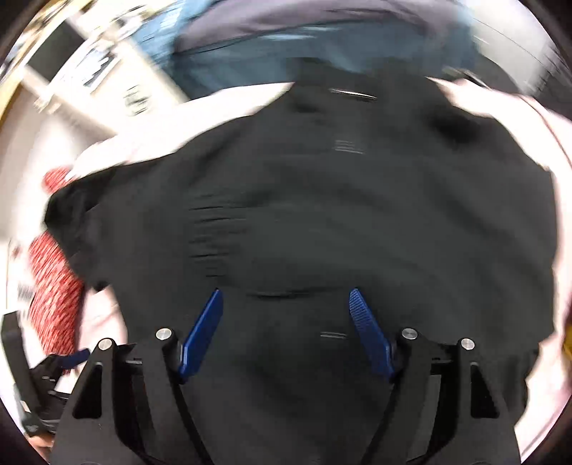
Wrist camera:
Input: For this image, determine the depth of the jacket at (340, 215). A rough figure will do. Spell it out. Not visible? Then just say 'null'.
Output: twenty-one centimetres
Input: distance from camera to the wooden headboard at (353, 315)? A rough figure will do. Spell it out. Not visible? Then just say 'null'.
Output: null
